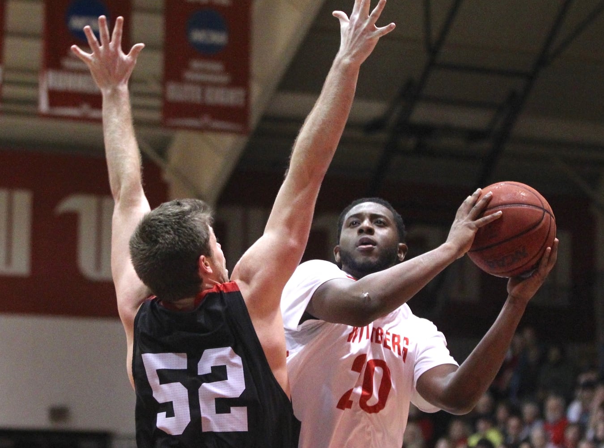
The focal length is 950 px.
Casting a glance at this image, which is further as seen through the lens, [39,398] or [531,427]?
[39,398]

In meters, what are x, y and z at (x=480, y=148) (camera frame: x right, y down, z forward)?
(2.77, -1.16, 14.66)

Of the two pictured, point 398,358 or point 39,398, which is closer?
point 398,358

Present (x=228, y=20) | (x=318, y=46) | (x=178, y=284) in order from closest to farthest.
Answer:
(x=178, y=284) → (x=228, y=20) → (x=318, y=46)

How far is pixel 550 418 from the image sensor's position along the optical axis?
10477 millimetres

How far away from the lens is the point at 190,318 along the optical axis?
119 inches

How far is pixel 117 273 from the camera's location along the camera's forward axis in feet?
11.5

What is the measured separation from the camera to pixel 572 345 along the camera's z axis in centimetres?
1564

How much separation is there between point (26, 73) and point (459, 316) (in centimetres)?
809

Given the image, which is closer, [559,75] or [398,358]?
[398,358]

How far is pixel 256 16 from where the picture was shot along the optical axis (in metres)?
10.9

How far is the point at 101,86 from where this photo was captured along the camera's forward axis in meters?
3.99

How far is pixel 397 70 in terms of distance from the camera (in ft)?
41.4

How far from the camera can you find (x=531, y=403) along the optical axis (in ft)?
36.4

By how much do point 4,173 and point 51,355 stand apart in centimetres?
292

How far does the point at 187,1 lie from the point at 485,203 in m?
6.38

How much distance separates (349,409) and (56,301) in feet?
38.1

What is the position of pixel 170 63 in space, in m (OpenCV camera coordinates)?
(-1.26, -1.54, 9.09)

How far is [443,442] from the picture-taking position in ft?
38.1

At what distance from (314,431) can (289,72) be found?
9.16m

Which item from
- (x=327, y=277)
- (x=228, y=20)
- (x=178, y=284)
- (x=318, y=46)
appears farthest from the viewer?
(x=318, y=46)

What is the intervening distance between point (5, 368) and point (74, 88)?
6807mm

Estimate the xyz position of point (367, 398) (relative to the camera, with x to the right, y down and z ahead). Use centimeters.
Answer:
(26, 70, 382)
